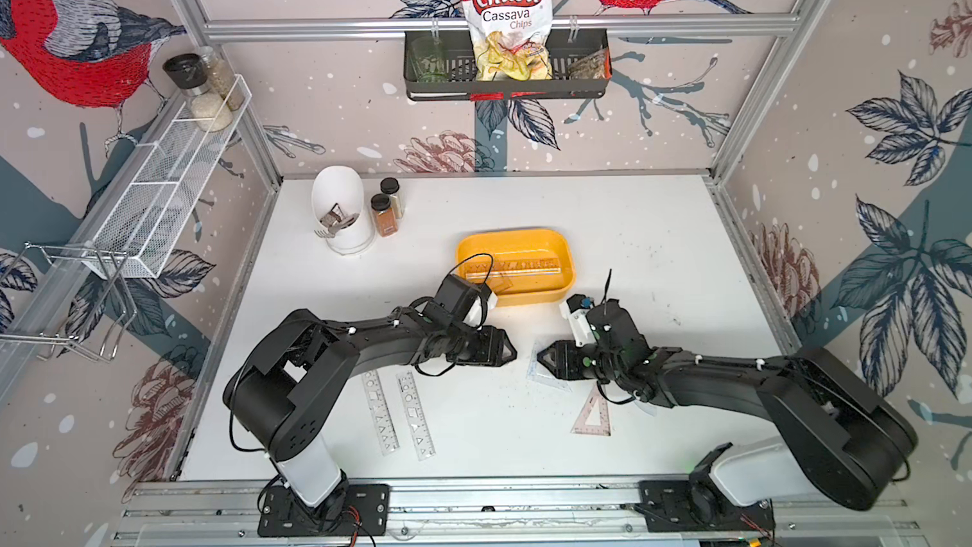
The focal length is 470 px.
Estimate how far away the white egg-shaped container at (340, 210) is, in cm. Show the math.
Endpoints: (332, 166), (348, 255)
Actual size ≈ 20.4 cm
Apparent size = √((348 − 332)² + (255 − 166)²) = 90 px
Distance from the camera = focal length × actual size ÷ apparent size = 470 × 20.4 ÷ 90 = 106.5 cm
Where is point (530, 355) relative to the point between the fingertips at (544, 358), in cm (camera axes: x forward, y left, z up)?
2.0, 2.5, -0.1
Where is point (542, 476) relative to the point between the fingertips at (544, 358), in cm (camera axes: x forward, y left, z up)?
-11.4, 2.2, -16.3
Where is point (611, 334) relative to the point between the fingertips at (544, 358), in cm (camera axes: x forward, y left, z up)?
-17.8, -7.6, 9.2
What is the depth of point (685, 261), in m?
1.054
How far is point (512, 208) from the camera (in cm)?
117.1
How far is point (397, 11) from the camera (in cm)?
95.9
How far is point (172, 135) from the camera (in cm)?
82.0
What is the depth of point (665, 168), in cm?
126.5
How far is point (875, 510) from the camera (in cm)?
42.3
